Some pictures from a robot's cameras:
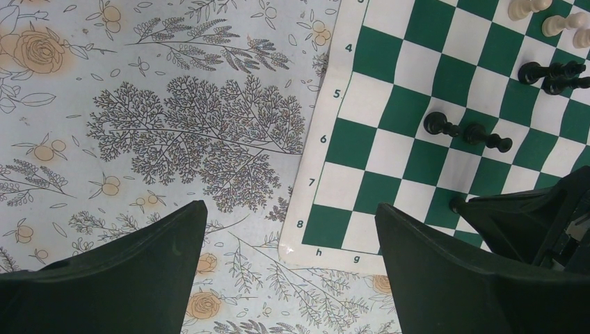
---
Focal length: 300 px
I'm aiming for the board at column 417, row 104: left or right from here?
Pretty sure it's right.
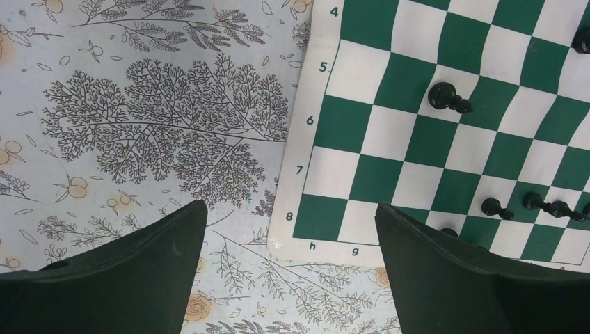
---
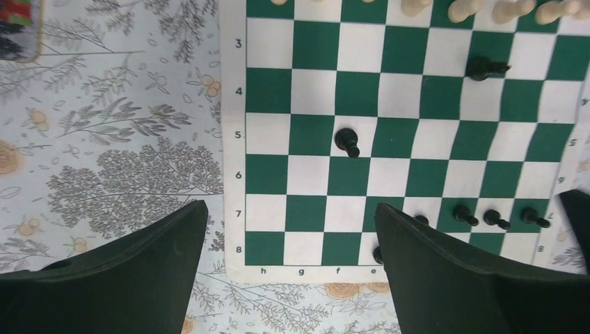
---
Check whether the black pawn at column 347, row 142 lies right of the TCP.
yep
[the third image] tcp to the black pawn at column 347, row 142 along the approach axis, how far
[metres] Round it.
0.09 m along the approach axis.
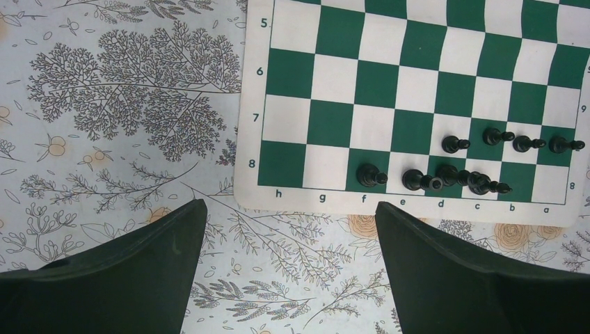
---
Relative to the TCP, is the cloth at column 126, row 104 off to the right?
nope
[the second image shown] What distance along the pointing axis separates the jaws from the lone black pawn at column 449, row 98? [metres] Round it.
Around 0.09 m to go.
